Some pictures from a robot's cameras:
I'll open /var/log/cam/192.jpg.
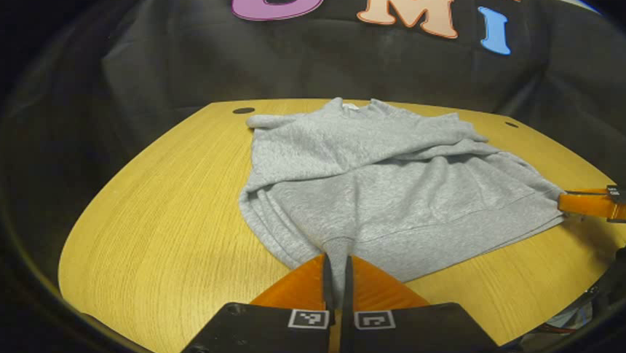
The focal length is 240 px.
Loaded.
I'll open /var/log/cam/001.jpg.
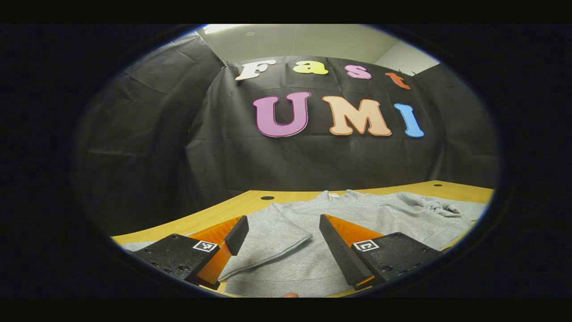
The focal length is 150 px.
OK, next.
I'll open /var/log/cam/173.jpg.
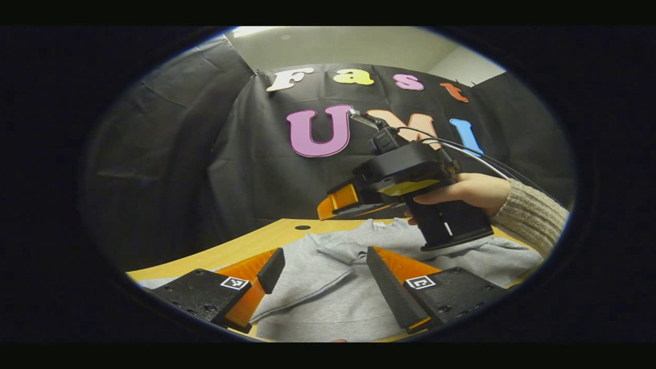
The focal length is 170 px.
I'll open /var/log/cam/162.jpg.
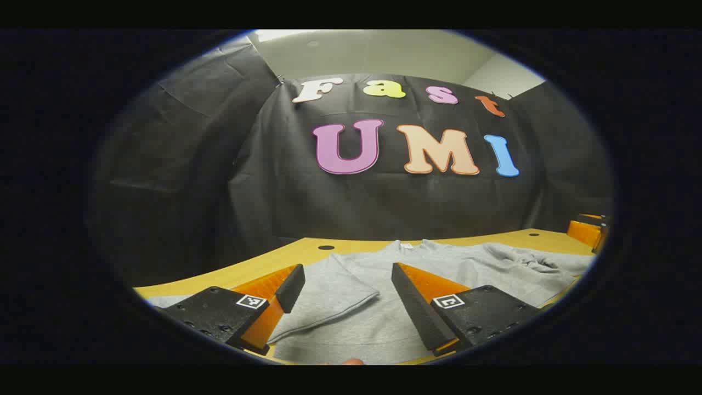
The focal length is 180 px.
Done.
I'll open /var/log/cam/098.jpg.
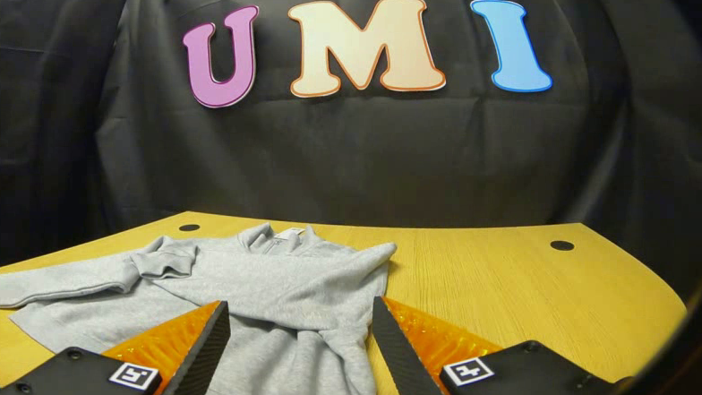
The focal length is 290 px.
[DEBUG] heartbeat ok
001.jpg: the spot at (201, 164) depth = 67.9cm.
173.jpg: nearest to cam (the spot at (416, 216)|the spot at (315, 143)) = The spot at (416, 216).
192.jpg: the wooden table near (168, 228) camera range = 19.6cm.
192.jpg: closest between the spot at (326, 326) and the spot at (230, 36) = The spot at (326, 326).
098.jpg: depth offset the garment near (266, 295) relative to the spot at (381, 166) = -33.2cm.
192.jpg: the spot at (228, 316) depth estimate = 7.0cm.
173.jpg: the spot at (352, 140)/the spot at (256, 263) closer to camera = The spot at (256, 263).
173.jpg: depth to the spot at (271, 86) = 70.2cm.
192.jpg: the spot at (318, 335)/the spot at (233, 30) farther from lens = The spot at (233, 30).
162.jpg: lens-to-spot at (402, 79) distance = 68.3cm.
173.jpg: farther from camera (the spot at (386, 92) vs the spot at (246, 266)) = The spot at (386, 92).
